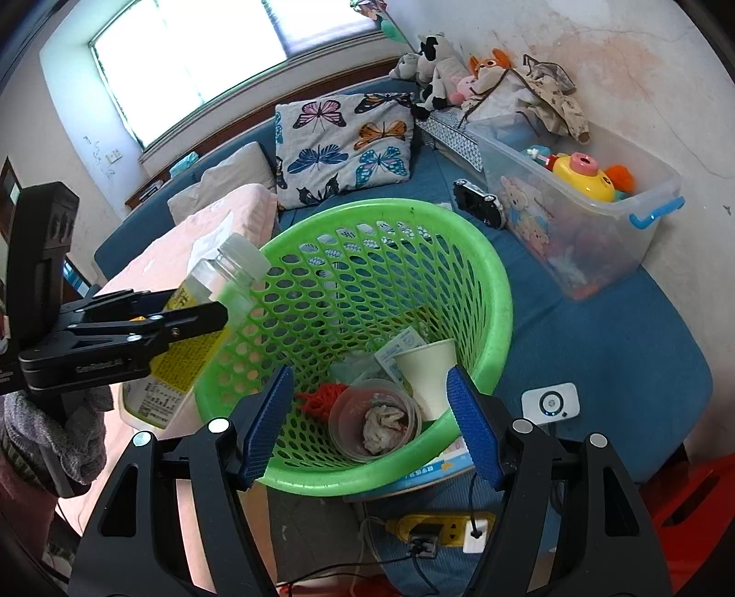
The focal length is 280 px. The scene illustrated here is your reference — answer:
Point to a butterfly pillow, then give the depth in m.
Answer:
[345, 147], 1.019 m

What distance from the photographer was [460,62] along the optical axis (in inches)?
30.54

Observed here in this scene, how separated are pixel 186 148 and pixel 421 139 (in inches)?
66.83

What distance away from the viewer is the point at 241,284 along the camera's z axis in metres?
0.18

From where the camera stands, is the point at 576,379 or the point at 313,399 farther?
the point at 576,379

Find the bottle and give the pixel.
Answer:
(207, 294)

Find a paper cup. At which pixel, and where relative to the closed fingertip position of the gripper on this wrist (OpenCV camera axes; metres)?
[427, 368], offset (0.063, 0.045, 0.174)

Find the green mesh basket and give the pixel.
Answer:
(496, 276)

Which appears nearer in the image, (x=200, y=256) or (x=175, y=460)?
(x=175, y=460)

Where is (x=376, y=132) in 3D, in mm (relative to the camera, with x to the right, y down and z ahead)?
(25, -657, 1012)

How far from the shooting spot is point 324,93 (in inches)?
48.54

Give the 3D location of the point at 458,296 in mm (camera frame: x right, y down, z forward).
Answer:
(88, 2, 273)

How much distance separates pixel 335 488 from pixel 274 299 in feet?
0.78

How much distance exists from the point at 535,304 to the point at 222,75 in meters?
2.27

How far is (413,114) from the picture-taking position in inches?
40.18

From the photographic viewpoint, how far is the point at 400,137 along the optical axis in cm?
102.3

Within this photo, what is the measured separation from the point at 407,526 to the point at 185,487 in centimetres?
30.5

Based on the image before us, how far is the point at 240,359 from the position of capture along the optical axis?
265 mm

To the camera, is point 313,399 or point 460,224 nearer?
point 460,224

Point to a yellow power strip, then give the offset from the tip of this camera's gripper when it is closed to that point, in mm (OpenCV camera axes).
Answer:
(452, 520), offset (113, 274, 156)

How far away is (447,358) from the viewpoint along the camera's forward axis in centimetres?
30.6

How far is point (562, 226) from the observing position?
0.40 m
